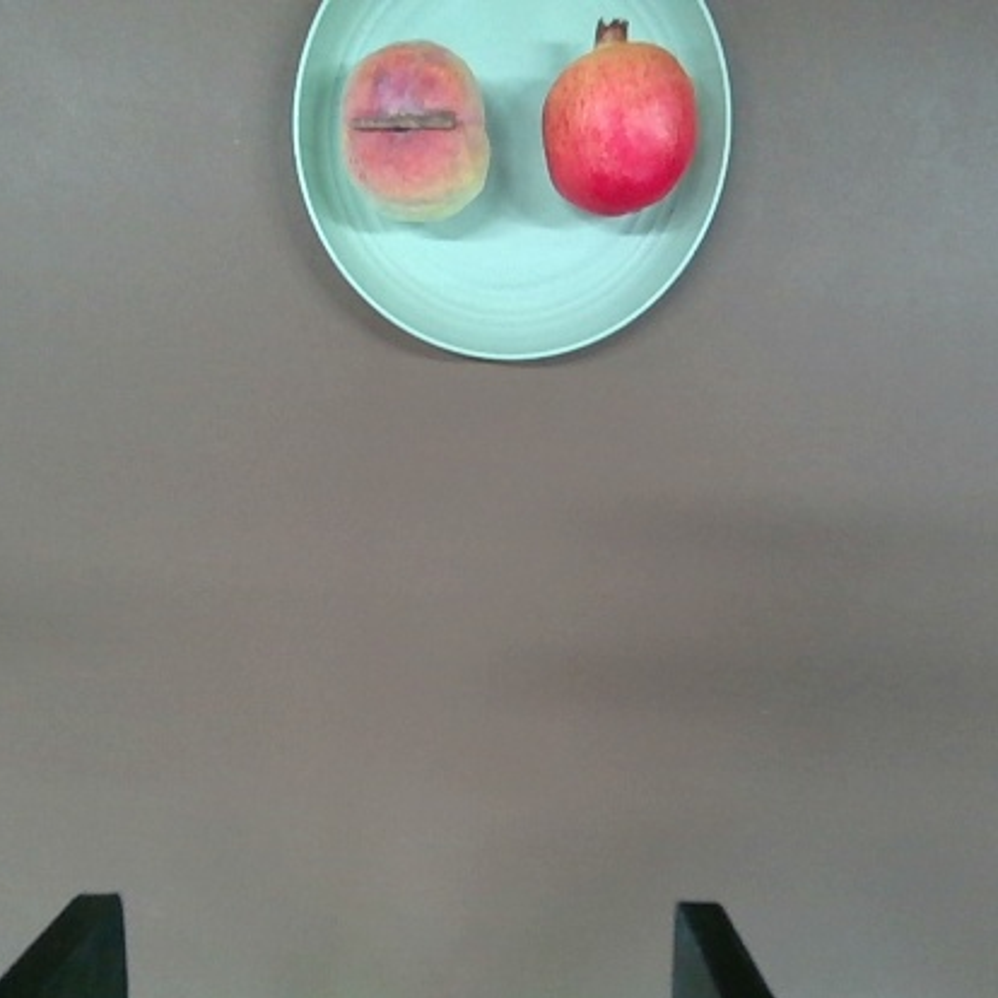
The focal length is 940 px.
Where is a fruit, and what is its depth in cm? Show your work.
Location: (620, 109)
Edges: (556, 84), (683, 171)
Size in pixels = √((683 - 556)² + (171 - 84)²) = 154 px
Physical size ≈ 7.5 cm
Depth = focal length · physical size / size in pixels = 940 · 7.5 / 154 = 45.8 cm
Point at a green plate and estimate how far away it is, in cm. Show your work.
Location: (519, 278)
Edges: (300, 179), (721, 179)
Size in pixels = 721 - 300 = 421 px
Physical size ≈ 22.3 cm
Depth = focal length · physical size / size in pixels = 940 · 22.3 / 421 = 49.8 cm
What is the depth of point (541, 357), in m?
0.520
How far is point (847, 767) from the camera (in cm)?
62.5
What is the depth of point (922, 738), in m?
0.619
